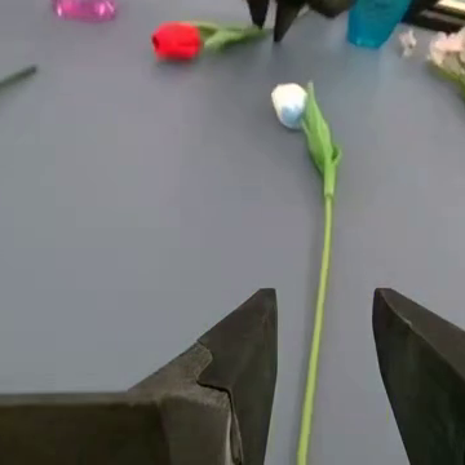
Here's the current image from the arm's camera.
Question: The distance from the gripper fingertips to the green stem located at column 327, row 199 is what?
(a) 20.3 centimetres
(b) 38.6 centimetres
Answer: (a) 20.3 centimetres

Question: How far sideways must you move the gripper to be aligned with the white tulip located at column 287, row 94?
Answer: 1.1 centimetres left

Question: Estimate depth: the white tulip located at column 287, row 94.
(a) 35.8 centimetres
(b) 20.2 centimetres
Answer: (a) 35.8 centimetres

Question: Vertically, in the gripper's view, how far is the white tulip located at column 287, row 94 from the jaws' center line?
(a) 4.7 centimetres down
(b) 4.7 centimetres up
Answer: (b) 4.7 centimetres up

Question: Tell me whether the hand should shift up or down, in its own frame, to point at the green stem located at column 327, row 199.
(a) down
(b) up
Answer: (a) down

